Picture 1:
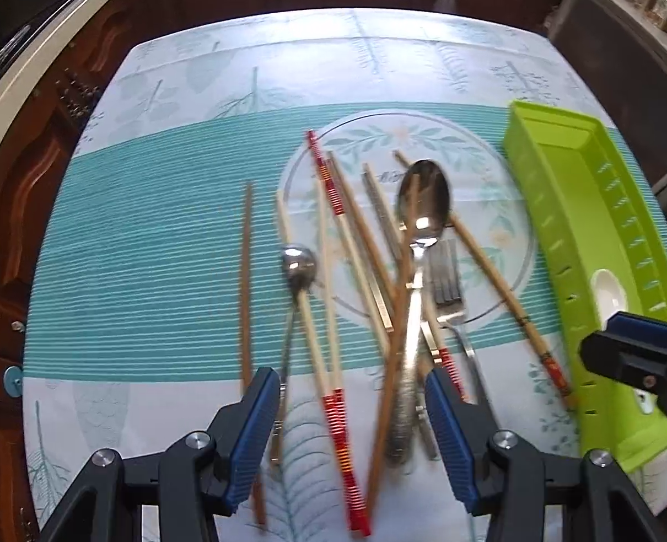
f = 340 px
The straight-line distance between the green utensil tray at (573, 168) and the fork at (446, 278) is 19.6 cm.
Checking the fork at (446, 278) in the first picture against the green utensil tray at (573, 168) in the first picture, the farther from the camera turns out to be the green utensil tray.
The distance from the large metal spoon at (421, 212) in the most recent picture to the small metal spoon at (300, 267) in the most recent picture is 9.0 cm.
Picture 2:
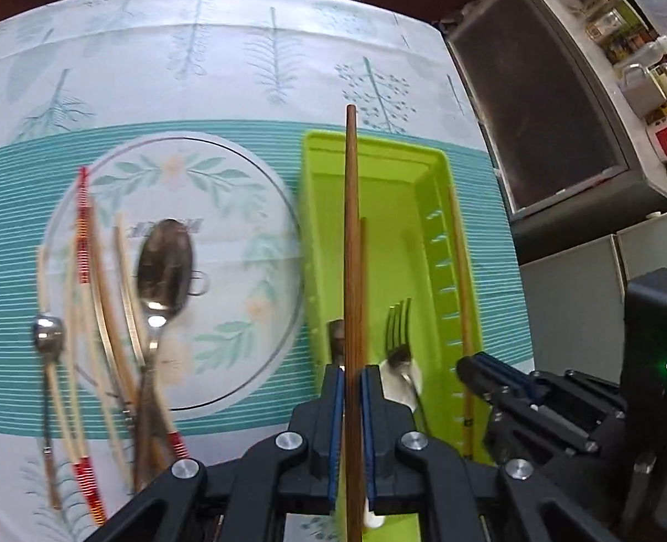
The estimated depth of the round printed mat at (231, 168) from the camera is 24.4 cm.
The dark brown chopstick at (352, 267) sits 13.3 cm from the camera.
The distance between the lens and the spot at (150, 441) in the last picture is 17.6 cm.
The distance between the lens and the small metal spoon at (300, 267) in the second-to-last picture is 21.7 cm.
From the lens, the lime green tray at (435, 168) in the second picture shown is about 26.3 cm away.
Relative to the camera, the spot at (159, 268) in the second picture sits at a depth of 19.3 cm.
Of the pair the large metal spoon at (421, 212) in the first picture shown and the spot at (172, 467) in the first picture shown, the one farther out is the large metal spoon at (421, 212) in the first picture shown.
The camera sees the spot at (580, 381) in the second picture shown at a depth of 16.1 cm.
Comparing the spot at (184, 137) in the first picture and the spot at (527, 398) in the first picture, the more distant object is the spot at (184, 137) in the first picture.
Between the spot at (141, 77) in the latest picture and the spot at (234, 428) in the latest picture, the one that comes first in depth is the spot at (234, 428) in the latest picture.
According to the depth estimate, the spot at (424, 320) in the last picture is 26.3 cm from the camera.
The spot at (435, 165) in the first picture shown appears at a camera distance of 23.0 cm.
